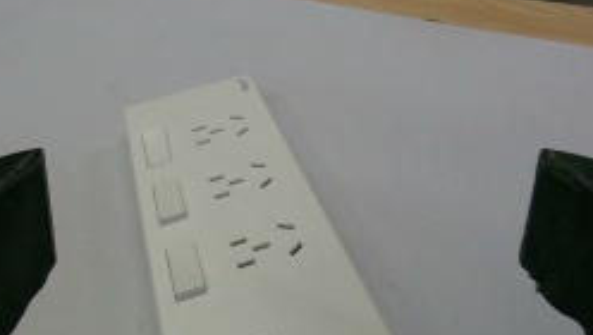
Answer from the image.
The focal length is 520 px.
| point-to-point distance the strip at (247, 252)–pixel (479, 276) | 107 mm |
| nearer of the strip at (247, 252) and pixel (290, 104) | the strip at (247, 252) |
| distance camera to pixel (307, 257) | 233 mm |
